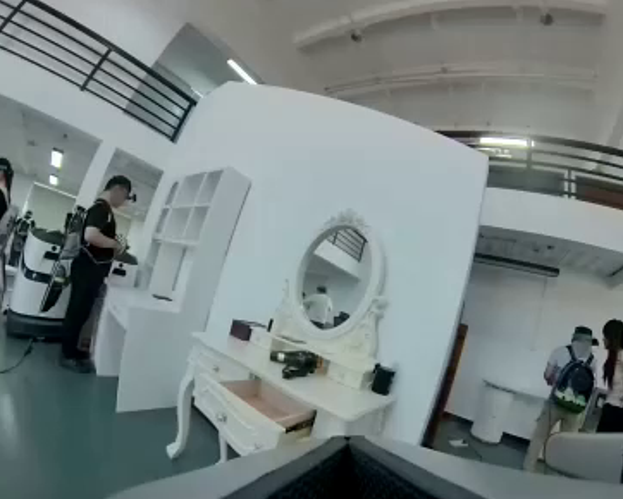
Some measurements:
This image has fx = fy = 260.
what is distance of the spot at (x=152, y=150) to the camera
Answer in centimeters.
362.0

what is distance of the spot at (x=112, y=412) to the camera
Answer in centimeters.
133.8

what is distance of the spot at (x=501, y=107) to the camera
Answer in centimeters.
378.3

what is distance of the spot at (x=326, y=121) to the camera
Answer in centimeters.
194.0

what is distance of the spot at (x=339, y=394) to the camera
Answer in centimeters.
85.5

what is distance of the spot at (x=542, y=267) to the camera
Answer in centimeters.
246.7

